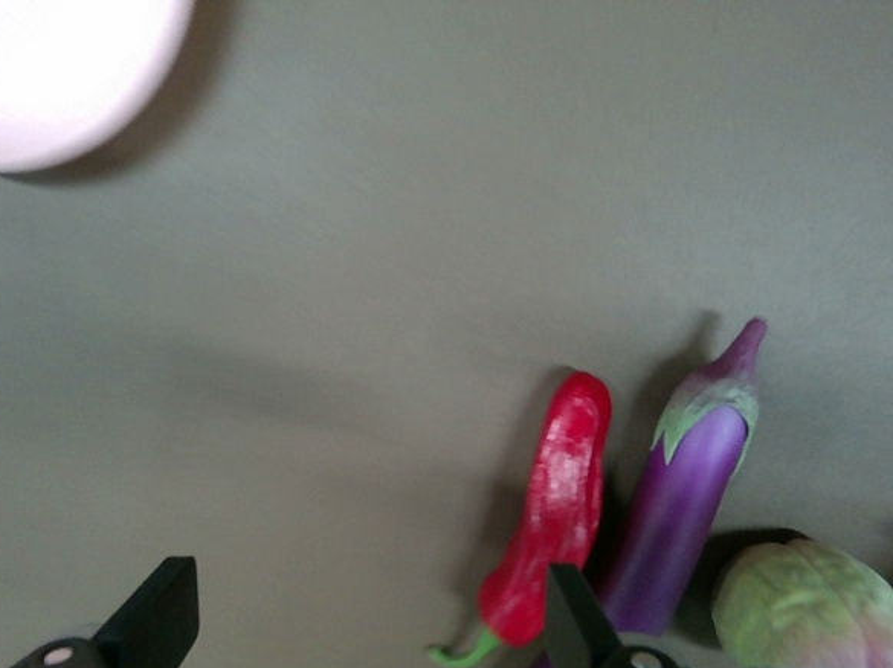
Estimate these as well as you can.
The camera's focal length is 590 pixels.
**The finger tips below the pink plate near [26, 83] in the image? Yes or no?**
yes

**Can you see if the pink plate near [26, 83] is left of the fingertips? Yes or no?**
yes

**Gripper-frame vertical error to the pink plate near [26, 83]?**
up by 185 millimetres

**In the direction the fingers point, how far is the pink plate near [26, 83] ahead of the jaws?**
120 millimetres

